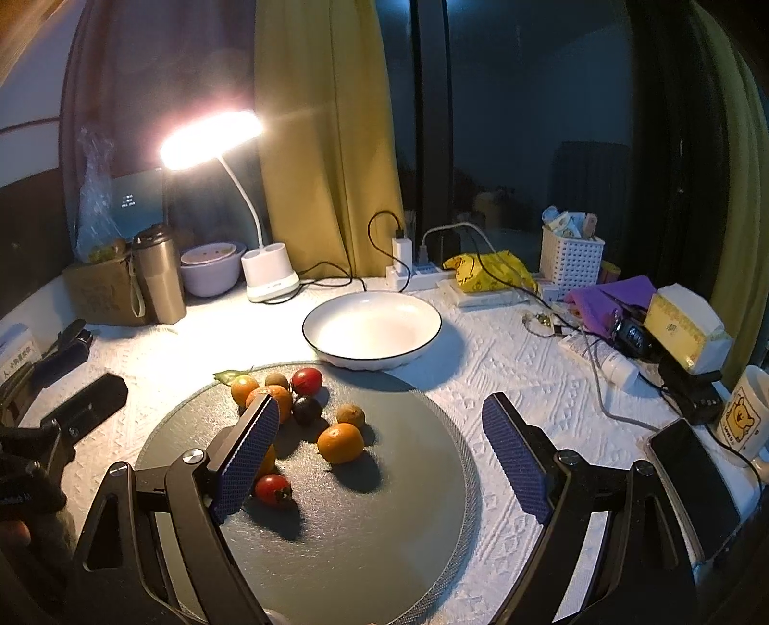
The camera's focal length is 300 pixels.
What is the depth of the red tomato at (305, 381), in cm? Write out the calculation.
Actual size ≈ 3.1 cm
Endpoints: (291, 381), (322, 381)
Apparent size = 322 - 291 = 31 px
Distance = focal length · actual size / apparent size = 300 · 3.1 / 31 = 30.0 cm
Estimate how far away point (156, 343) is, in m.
0.37
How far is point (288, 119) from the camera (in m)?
0.40
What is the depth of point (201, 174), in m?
0.50
